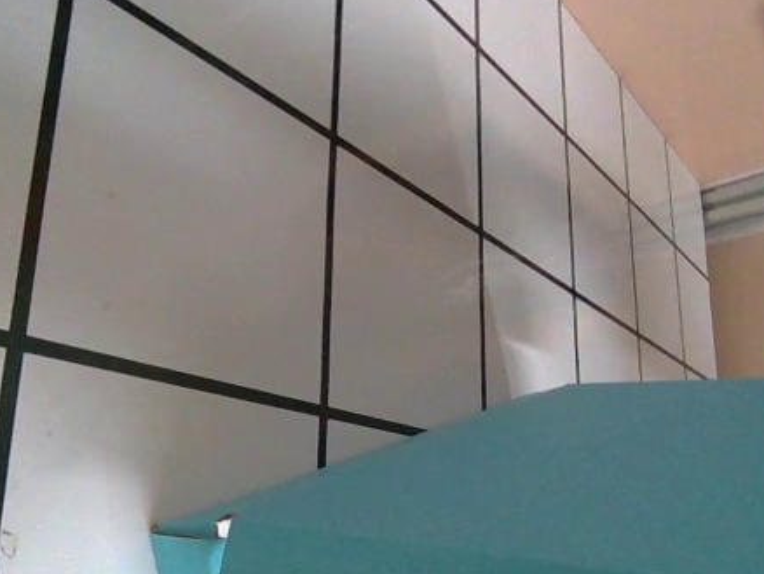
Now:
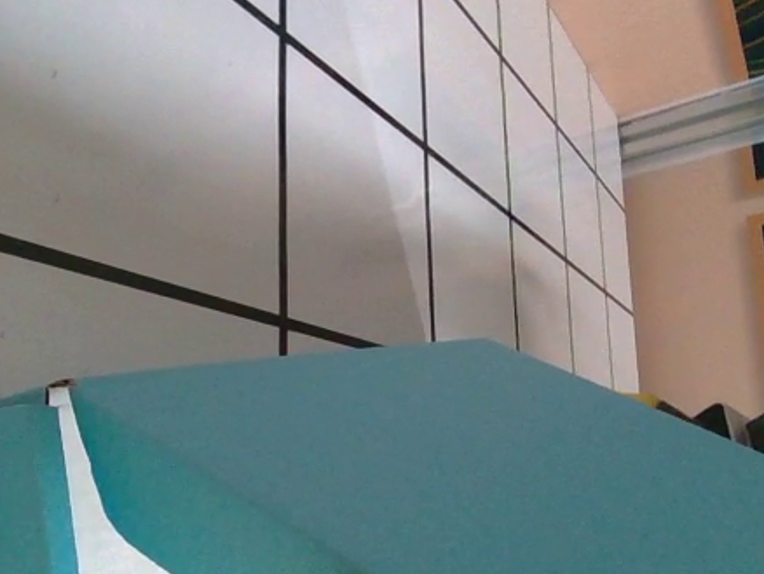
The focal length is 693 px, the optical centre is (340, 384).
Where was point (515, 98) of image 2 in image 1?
[581, 174]
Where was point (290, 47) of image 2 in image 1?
[340, 149]
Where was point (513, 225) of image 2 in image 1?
[577, 302]
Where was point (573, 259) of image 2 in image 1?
[646, 332]
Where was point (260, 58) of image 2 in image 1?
[310, 162]
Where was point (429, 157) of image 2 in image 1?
[485, 241]
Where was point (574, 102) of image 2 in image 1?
[649, 172]
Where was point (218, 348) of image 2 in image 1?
[256, 438]
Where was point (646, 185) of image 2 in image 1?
[731, 252]
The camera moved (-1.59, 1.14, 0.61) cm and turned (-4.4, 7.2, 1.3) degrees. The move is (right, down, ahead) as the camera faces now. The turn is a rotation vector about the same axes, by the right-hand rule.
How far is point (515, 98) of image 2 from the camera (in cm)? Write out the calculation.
In image 1: (581, 174)
Lens distortion: small
With the camera's turn undone = (581, 174) rotated by (4.4, -7.2, -1.3) degrees = (487, 118)
Disparity in x = 487 − 515 = -28 px
Pixels from centre = 487 − 340 = 147 px
Depth = (focal length × move right − pixels from centre × move ahead) ÷ disparity = (693 × (-1.59) − 147 × 0.61) ÷ (-28) = (-1101.87 − 89.67) ÷ (-28) = -1191.54 ÷ (-28) = 42.6 cm
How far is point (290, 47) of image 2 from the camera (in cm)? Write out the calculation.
In image 1: (340, 149)
Lens distortion: small
With the camera's turn undone = (340, 149) rotated by (4.4, -7.2, -1.3) degrees = (245, 87)
Disparity in x = 245 − 290 = -45 px
Pixels from centre = 245 − 340 = -95 px
Depth = (focal length × move right − pixels from centre × move ahead) ÷ disparity = (693 × (-1.59) − (-95) × 0.61) ÷ (-45) = (-1101.87 − (-57.95)) ÷ (-45) = -1043.92 ÷ (-45) = 23.2 cm
